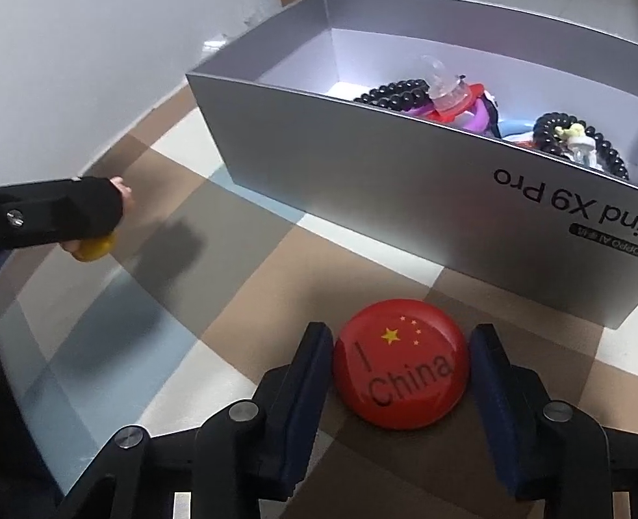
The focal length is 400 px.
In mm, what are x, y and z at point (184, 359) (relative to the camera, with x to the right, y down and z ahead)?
(-52, 38, 143)

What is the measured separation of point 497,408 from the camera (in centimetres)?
7.8

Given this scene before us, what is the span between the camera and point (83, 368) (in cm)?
14.9

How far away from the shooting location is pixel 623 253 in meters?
0.08

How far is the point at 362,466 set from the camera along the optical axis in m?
0.11

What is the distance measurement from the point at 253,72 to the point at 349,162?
8.3 centimetres

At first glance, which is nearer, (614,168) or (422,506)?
(422,506)

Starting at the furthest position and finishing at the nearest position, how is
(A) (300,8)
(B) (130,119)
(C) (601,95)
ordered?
(B) (130,119), (A) (300,8), (C) (601,95)

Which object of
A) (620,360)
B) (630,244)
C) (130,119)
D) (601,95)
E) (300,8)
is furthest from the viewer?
(130,119)

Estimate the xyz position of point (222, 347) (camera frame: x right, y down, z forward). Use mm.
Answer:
(-36, 32, 142)

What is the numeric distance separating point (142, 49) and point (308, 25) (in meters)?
0.89

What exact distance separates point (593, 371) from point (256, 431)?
0.340ft

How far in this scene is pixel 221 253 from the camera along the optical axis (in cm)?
16.8

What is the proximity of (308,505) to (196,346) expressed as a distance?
7.0 cm

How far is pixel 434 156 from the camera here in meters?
0.10

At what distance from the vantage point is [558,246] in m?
0.10

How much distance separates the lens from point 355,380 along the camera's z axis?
115mm

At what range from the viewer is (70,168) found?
33.62 inches

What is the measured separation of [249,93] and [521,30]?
0.382 ft

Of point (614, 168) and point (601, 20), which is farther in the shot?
point (601, 20)

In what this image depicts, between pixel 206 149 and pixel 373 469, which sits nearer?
pixel 373 469

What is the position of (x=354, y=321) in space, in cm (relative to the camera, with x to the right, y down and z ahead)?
(1.1, 2.0, 12.6)

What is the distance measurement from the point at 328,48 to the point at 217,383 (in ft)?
0.58
